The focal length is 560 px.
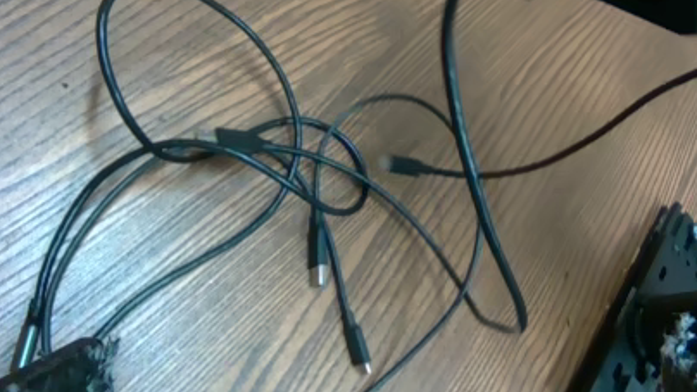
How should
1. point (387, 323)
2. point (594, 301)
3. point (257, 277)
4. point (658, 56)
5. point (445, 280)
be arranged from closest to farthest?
point (257, 277) → point (387, 323) → point (445, 280) → point (594, 301) → point (658, 56)

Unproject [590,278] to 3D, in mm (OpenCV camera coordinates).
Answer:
(211, 72, 475)

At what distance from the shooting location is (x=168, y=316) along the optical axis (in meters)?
0.33

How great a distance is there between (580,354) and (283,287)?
25.5 centimetres

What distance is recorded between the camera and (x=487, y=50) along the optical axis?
1.633 feet

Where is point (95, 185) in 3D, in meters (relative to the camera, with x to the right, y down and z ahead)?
(-0.142, -0.006, 0.328)

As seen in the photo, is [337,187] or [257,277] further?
[337,187]

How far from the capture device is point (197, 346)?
1.085 ft

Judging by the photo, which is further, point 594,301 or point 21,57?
point 594,301

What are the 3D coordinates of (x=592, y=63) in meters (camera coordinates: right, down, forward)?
(0.255, -0.138, 0.561)

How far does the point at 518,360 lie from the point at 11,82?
0.38 metres

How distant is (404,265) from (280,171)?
110 mm

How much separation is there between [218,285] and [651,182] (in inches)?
17.40

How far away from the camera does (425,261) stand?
1.343 feet

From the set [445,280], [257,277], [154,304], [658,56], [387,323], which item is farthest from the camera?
[658,56]

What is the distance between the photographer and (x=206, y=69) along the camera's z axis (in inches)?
14.93

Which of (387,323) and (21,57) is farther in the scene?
(387,323)

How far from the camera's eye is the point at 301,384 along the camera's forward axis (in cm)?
34.9

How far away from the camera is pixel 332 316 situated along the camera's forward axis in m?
0.37

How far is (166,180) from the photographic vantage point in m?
0.35

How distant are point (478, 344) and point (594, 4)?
40.8cm

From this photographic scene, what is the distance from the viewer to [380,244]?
398 millimetres

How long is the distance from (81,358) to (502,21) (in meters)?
0.50
